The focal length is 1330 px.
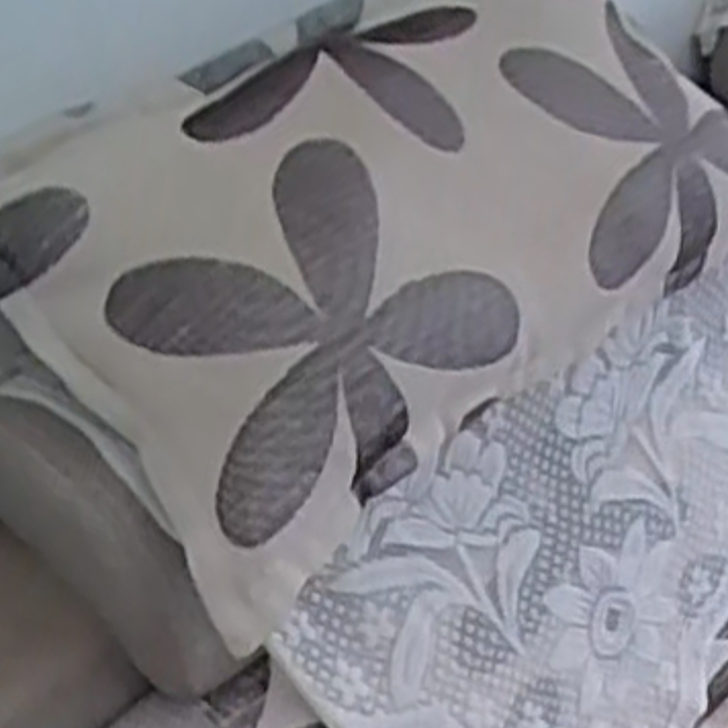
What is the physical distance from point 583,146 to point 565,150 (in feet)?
0.054

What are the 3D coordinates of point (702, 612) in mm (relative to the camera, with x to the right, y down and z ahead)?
(298, 219, 1156)

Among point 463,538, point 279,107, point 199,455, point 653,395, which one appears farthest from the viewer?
point 653,395

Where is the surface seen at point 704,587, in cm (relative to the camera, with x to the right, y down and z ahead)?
(29.9, 19.6, 115.3)

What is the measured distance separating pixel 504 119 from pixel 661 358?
0.289 metres

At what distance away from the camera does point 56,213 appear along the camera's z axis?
0.850 meters

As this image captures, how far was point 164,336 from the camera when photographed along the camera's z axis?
826mm

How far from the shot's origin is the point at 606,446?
1.093 metres

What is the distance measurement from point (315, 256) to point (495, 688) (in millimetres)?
376

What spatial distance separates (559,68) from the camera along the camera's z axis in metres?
0.999

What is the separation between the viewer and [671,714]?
3.768 feet

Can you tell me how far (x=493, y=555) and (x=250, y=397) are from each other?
0.983 feet

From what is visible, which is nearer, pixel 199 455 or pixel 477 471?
pixel 199 455

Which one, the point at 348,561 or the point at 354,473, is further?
the point at 348,561

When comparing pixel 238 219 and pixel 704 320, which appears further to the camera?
pixel 704 320

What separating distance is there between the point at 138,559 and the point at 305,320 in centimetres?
18.3

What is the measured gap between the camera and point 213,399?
31.55 inches

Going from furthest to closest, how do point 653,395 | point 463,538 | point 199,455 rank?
point 653,395 > point 463,538 > point 199,455

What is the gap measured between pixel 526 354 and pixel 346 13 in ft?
1.041

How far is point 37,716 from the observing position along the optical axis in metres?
0.855

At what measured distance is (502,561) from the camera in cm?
101.9

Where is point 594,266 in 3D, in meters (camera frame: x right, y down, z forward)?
(0.171, -0.072, 0.993)

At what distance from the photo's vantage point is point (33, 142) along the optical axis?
911mm
